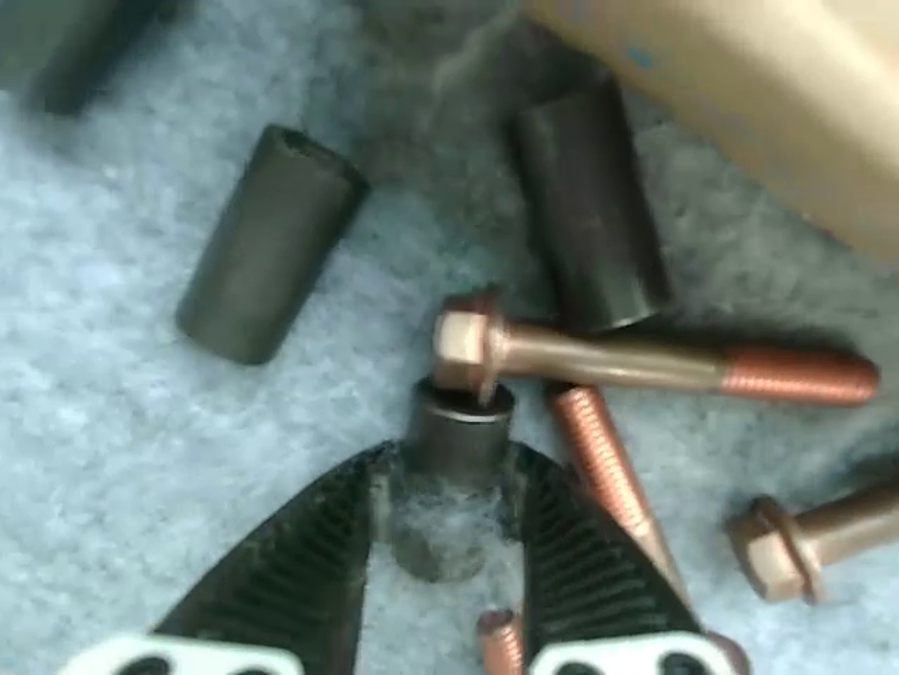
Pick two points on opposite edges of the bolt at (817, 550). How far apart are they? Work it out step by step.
Real size ≈ 1.5 cm
Edges: (813, 509), (823, 598)
Size in the image = sqrt((823 - 813)^2 + (598 - 509)^2) = 90 px
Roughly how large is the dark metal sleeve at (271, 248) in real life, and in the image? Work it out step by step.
Real size ≈ 3.5 cm
Edges: (219, 355), (321, 147)
Size in the image = sqrt((321 - 219)^2 + (355 - 147)^2) = 232 px
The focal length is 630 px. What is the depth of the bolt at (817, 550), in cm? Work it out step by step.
Depth = focal length * real size / size in the image = 630 * 1.5 / 90 = 10.5 cm
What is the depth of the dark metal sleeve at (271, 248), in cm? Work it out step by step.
Depth = focal length * real size / size in the image = 630 * 3.5 / 232 = 9.5 cm
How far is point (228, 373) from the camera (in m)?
0.114
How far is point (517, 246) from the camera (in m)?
0.104
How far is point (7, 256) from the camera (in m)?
0.107
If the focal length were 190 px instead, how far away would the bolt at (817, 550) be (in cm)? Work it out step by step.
Depth = focal length * real size / size in the image = 190 * 1.5 / 90 = 3.2 cm
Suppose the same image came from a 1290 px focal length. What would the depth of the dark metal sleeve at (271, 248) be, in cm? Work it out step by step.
Depth = focal length * real size / size in the image = 1290 * 3.5 / 232 = 19.5 cm
